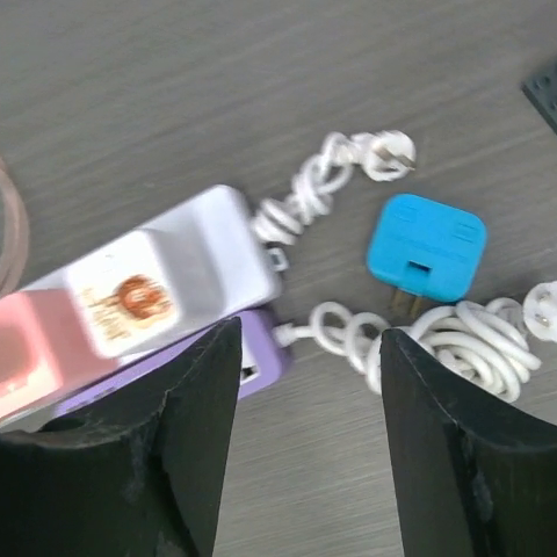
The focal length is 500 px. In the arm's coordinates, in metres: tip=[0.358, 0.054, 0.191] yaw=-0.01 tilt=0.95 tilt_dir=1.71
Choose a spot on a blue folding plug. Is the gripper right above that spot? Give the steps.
Blue folding plug: at (431, 237)
Where the gripper would land: (367, 320)
Gap right in the image ~ 0.038 m
Gap up in the image ~ 0.051 m
Image right, in the arm's axes = (cos(yaw), sin(yaw)) = (cos(-0.01), sin(-0.01)) = (1.000, -0.010)
Image up, in the arm's axes = (-sin(yaw), cos(yaw)) = (0.010, 1.000)
Move = gap right * image right + gap up * image up = 0.038 * (1.000, -0.010) + 0.051 * (0.010, 1.000) = (0.039, 0.051) m
Goal = tip + move = (0.358, 0.054) + (0.039, 0.051) = (0.397, 0.105) m
Length of the move = sqrt(0.039**2 + 0.051**2) = 0.064 m
Lined up (within 0.02 m)? 0.064 >= 0.02, so no
